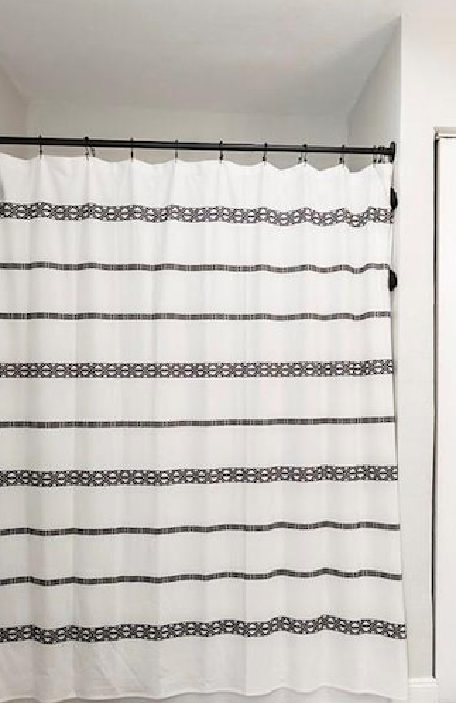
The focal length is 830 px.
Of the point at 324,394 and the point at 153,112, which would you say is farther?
the point at 153,112

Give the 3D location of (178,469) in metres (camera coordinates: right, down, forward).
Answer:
(-0.17, 0.40, 2.79)

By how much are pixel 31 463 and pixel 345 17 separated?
6.02 ft

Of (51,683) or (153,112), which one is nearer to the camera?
(51,683)

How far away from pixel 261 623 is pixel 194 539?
37 cm

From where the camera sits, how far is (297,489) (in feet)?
9.20

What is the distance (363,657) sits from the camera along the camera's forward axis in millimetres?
2754

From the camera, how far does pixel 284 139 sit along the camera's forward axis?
4.02 m

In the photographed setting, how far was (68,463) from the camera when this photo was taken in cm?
279

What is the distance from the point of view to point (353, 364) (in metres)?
2.83

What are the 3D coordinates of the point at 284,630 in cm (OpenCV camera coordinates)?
(20, 97, 278)

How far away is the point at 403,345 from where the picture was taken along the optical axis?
2834 millimetres

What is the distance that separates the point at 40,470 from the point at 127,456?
0.96 ft

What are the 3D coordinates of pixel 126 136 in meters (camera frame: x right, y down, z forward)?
(-0.45, -0.96, 3.96)

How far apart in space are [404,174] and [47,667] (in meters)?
2.08

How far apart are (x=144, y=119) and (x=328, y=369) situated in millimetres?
1714

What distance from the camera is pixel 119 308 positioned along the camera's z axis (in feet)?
9.33

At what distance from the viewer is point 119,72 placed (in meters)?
3.49

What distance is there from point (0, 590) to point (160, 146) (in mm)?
1578

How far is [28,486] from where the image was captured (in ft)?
9.18

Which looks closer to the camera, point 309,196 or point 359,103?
point 309,196
